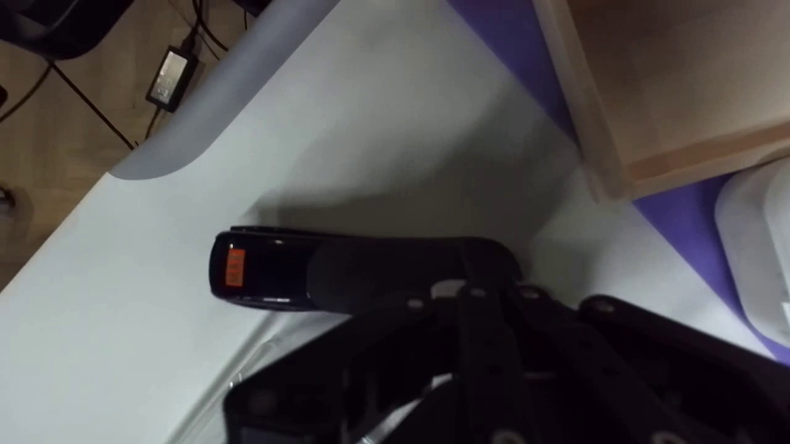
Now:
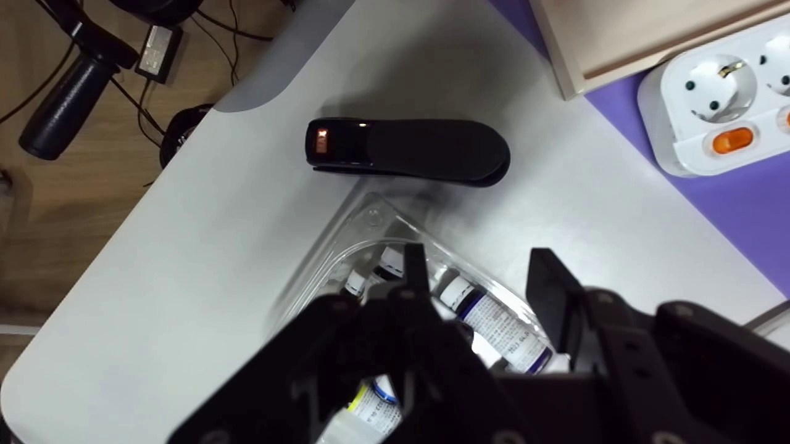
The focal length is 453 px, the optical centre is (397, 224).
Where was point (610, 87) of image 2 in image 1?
[672, 194]
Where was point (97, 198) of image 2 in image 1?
hidden
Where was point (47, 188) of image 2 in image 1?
[47, 211]
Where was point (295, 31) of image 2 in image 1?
[222, 78]
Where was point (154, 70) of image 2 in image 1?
[165, 99]
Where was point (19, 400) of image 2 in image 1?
out of view
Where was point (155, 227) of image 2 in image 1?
[19, 325]
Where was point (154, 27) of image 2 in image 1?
[169, 55]
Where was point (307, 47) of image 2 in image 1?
[235, 100]
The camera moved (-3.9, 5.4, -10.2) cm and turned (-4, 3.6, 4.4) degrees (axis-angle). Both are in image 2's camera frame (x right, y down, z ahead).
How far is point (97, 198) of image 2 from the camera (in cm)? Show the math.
Same point in image 1: hidden, so can't triangulate
Estimated depth ≈ 115.3 cm
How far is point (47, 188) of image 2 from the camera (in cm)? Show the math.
Same point in image 1: (47, 211)
Lens distortion: small
Corrected for the turn = (47, 211) rotated by (4, -3.6, -4.4) degrees = (-3, 207)
Disparity in x = -3 − 47 = -50 px
Pixels from centre = -3 − 397 = -400 px
Depth = (focal length × move right − pixels from centre × move ahead) / disparity = (453 × (-3.9) − (-400) × (-10.2)) / (-50) = (-1766.7 − 4080) / (-50) = -5846.7 / (-50) = 116.9 cm
